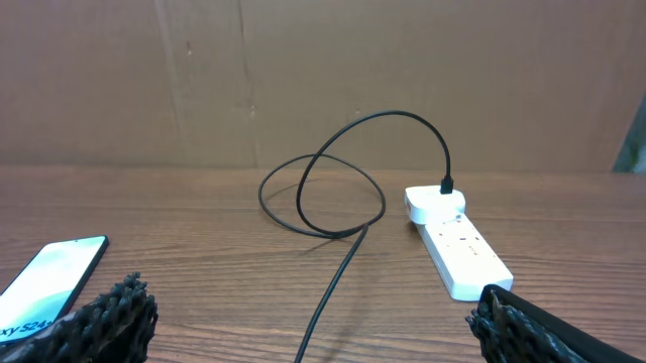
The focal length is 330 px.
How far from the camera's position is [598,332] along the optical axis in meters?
0.292

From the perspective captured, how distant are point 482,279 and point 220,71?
51.5 cm

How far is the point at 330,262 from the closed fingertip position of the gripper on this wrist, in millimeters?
299

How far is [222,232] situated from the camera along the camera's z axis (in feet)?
1.475

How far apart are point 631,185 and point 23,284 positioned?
870mm

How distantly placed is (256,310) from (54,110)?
0.627 m

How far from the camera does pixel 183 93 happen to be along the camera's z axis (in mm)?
604

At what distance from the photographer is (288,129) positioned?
616 millimetres

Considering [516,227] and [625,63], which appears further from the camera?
[625,63]

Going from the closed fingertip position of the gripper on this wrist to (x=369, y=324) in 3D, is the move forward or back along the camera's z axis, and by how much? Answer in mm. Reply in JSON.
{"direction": "forward", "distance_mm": 212}

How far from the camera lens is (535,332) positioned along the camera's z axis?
0.071m

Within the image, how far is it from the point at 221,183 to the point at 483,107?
0.481 metres

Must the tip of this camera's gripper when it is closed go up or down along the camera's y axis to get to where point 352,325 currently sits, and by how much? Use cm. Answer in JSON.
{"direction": "down", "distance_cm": 10.1}

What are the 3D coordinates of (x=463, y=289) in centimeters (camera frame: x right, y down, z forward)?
(14.2, 10.9, 32.4)

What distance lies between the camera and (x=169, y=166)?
0.665 meters

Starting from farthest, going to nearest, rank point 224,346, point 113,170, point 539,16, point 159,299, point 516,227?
point 113,170 > point 539,16 > point 516,227 > point 159,299 > point 224,346

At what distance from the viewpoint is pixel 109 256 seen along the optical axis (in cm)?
40.7

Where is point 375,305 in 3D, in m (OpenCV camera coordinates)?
(0.056, 0.126, 0.328)

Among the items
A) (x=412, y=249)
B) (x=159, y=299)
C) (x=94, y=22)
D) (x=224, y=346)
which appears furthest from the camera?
(x=94, y=22)

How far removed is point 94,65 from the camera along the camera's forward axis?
597 millimetres

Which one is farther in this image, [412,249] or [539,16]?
[539,16]

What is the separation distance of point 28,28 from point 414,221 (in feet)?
2.411

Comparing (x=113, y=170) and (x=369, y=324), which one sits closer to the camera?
(x=369, y=324)

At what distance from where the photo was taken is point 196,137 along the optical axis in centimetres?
64.0

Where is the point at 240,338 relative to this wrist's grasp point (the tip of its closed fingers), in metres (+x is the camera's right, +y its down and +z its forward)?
(-0.072, 0.109, 0.202)

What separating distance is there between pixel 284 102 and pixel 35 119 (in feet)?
1.695

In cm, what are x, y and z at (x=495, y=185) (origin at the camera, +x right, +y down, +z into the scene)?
(29.8, 0.8, 55.7)
